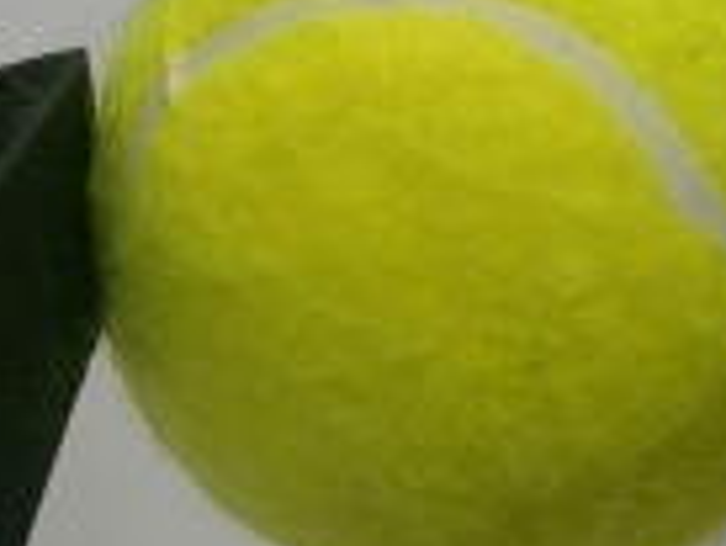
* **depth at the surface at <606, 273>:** 8.6 centimeters
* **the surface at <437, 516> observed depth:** 9.4 centimeters
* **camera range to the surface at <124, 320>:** 10.4 centimeters
